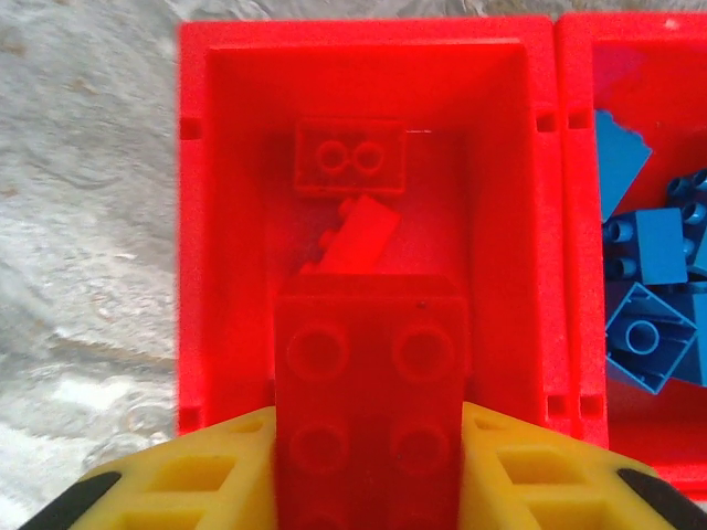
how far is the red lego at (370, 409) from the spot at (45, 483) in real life 0.220 m.
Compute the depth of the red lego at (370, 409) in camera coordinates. 0.070 m.
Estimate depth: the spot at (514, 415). 0.150 m.
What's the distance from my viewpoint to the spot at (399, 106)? 0.178 m.
